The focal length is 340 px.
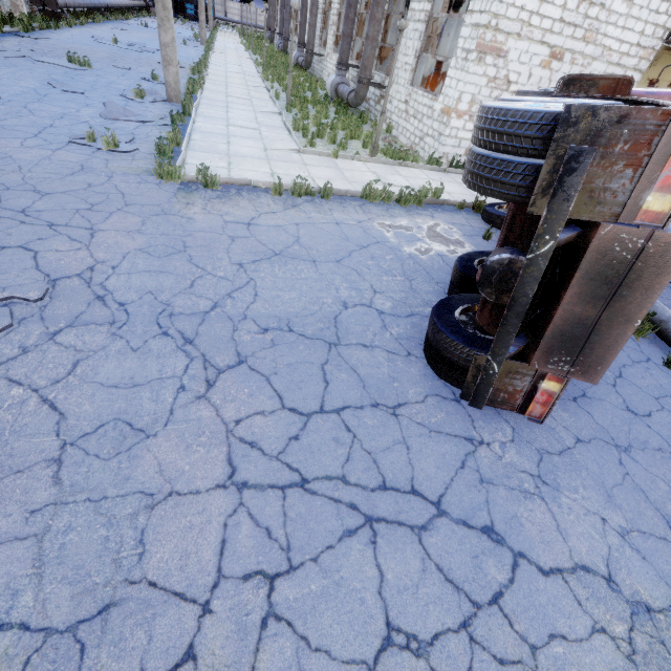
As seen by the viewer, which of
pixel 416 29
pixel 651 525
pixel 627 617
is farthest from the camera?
pixel 416 29

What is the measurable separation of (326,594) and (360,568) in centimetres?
29

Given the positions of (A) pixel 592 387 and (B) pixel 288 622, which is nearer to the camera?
(B) pixel 288 622

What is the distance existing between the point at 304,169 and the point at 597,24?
9.80 metres

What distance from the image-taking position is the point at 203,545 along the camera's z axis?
236cm

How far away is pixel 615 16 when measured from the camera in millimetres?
9844

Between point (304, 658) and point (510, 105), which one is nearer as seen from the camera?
point (304, 658)

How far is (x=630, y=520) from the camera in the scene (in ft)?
10.1

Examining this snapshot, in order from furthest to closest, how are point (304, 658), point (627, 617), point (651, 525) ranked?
point (651, 525)
point (627, 617)
point (304, 658)

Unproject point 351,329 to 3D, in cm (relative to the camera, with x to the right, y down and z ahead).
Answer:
(21, -8, 438)

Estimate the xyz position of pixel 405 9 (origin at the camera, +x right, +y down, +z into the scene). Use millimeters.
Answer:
(9715, -45362, 46750)

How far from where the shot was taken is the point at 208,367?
3514 millimetres

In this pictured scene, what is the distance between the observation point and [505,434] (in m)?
3.56

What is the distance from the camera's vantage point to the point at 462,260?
5227mm

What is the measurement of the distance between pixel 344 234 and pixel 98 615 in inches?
234

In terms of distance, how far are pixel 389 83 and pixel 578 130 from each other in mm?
9510

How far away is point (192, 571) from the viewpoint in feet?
7.34

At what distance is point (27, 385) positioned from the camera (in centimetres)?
301

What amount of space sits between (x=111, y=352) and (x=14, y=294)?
1.43 meters

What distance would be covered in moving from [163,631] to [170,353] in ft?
7.63

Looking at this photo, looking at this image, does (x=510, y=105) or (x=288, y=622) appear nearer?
(x=288, y=622)

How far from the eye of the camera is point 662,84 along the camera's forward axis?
36.8 ft

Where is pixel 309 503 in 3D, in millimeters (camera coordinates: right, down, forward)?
(-206, 1350, 2691)
